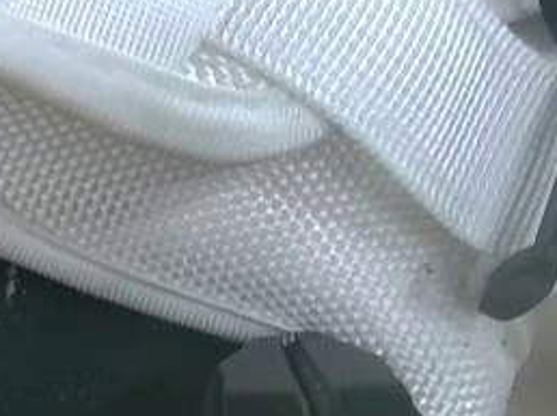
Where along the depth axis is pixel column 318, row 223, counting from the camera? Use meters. 0.099 meters
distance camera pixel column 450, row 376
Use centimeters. 10.0 centimeters
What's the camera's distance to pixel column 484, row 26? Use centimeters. 10.9 centimeters
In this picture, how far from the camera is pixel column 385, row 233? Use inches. 4.0 inches
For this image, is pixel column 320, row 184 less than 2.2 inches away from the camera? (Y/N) N
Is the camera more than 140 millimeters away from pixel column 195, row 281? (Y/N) N
